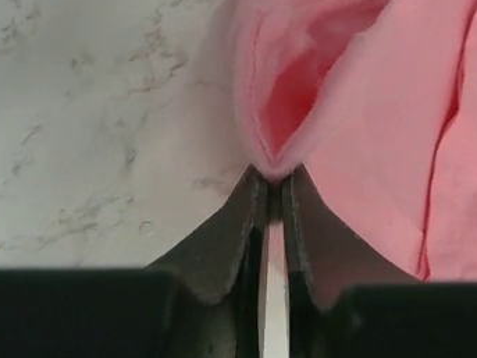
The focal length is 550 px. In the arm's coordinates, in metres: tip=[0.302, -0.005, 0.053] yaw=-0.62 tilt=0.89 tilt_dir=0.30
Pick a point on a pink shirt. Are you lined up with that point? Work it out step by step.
Pink shirt: pixel (462, 71)
Spot straight below the gripper: (197, 141)
Gap right in the image ≈ 0.131 m
Gap up in the image ≈ 0.013 m
Image right, in the arm's axes = (cos(yaw), sin(yaw)) = (cos(-0.62), sin(-0.62)) = (0.814, -0.581)
Image up, in the arm's axes = (-sin(yaw), cos(yaw)) = (0.581, 0.814)
Move = gap right · image right + gap up · image up = 0.131 · (0.814, -0.581) + 0.013 · (0.581, 0.814) = (0.114, -0.066) m
Target = tip + move = (0.302, -0.005) + (0.114, -0.066) = (0.416, -0.071) m
Distance to move = √(0.114² + (-0.066)²) = 0.132 m
Lined up (within 0.02 m)? 0.132 ≥ 0.02, so no
